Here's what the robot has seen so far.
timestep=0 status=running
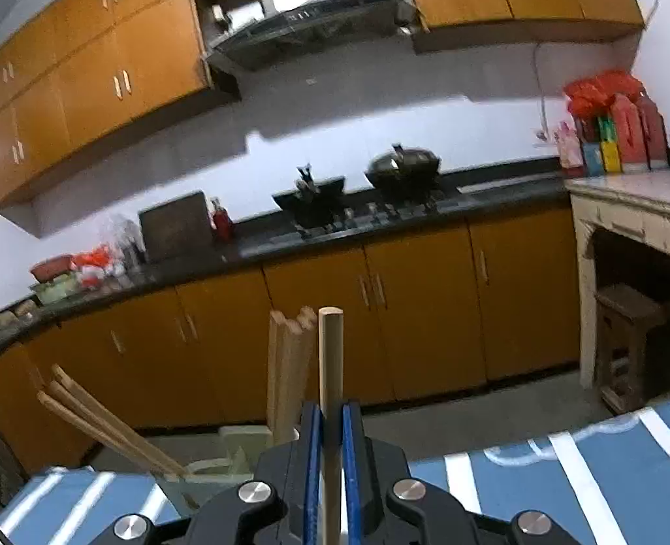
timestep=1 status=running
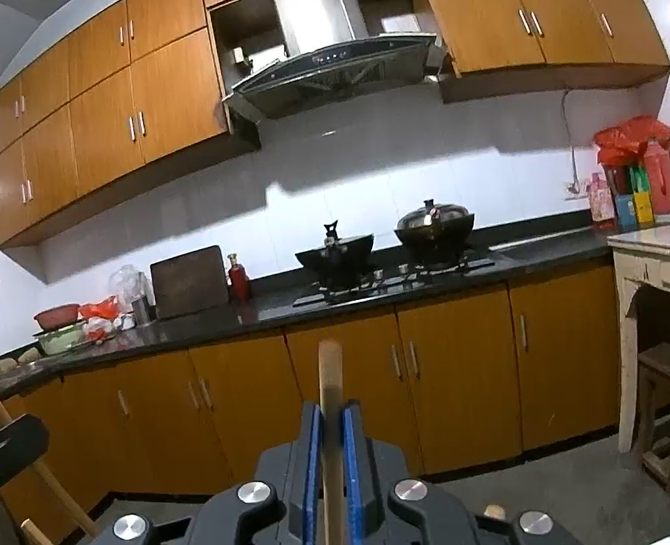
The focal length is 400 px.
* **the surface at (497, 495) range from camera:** 118 cm
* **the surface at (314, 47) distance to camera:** 149 cm
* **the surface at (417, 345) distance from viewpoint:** 130 cm
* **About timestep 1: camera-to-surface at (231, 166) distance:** 192 cm
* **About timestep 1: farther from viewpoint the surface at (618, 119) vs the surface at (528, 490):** The surface at (618, 119)
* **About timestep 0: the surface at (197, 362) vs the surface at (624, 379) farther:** The surface at (197, 362)
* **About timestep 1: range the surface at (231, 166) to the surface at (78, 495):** 178 cm
